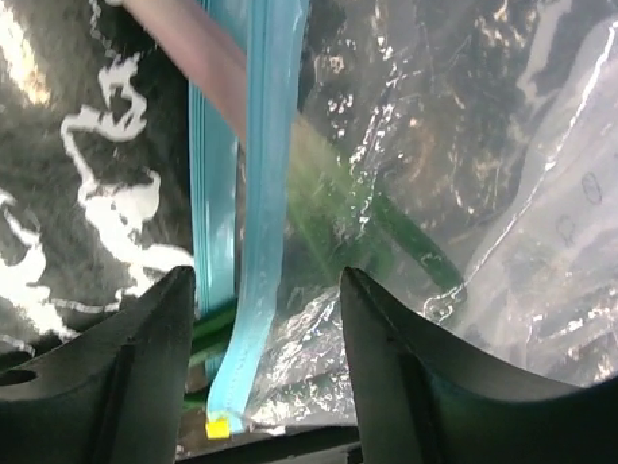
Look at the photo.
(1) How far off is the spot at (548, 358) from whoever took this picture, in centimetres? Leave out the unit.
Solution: 22.4
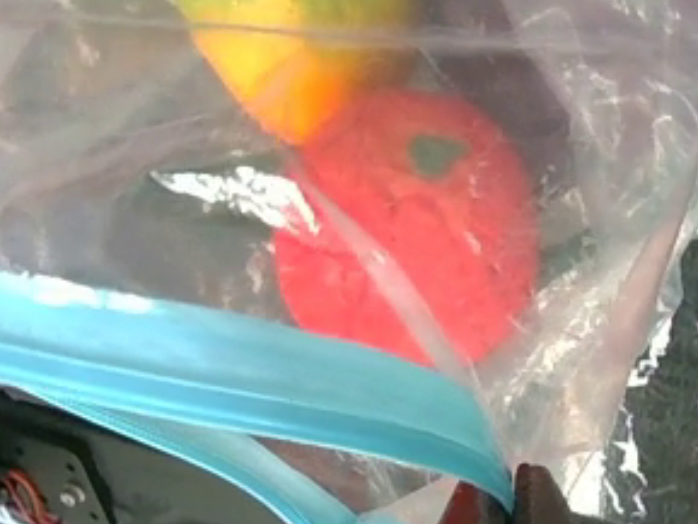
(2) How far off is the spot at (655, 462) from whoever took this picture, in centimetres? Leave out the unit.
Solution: 34.4
